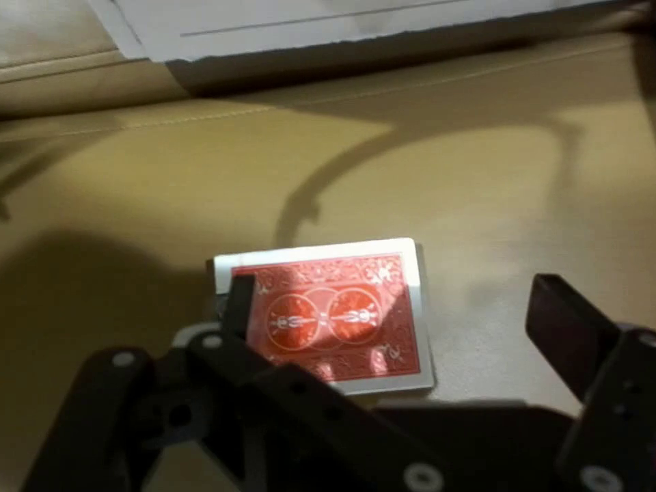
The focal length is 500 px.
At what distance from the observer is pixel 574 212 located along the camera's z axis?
27.4cm

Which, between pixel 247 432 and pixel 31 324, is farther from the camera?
pixel 31 324

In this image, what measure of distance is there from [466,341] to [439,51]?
16.2 centimetres

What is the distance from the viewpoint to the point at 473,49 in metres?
0.29

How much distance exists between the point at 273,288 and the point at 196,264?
0.07 m

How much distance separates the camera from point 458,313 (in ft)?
0.86

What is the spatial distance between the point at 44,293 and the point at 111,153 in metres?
0.09

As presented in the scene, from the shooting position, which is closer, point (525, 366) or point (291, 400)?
point (291, 400)

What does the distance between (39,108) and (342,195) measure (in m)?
0.19

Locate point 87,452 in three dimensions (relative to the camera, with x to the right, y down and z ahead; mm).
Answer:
(-39, 34, 80)

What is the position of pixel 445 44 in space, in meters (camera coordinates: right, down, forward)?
(0.066, -0.113, 0.286)

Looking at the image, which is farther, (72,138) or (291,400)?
(72,138)

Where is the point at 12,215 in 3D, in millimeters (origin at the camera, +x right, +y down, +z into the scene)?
(-180, -17, 278)

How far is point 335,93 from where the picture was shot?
29.2 cm

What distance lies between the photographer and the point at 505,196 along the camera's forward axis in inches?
10.79

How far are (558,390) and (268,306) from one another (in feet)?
0.50

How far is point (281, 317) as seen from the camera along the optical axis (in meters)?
0.22

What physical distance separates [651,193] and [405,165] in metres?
0.13

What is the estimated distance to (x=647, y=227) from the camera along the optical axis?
276 mm

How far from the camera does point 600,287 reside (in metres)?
0.27

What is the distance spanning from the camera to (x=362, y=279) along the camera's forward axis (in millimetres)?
228
